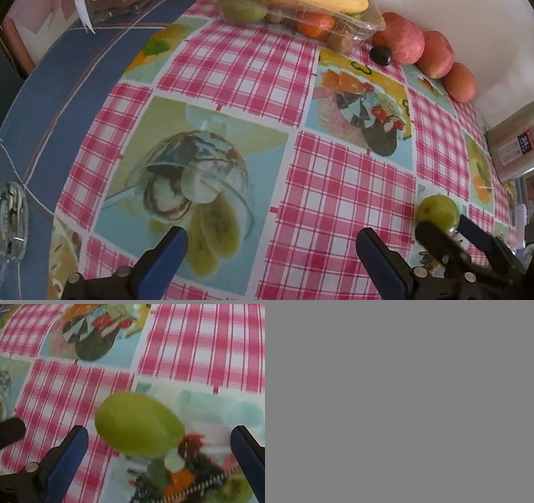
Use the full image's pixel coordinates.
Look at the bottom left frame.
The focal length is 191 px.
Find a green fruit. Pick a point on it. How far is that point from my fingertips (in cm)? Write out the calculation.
Where the fingertips would meet: pixel (159, 427), depth ≈ 12.9 cm
Green fruit: pixel (138, 424), depth ≈ 9.8 cm
Forward = object depth − fingertip depth = 9.8 − 12.9 = -3.1 cm
Right of the fingertips ≈ -1.1 cm
Down from the fingertips ≈ -1.0 cm
Distance = √(forward² + right² + down²) = √((-3.1)² + (-1.1)² + (-1.0)²) = 3.4 cm
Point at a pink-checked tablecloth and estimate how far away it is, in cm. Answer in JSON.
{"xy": [221, 323], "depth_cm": 14.9}
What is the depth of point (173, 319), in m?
0.16
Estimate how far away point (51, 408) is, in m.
0.15
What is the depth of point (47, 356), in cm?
17.6
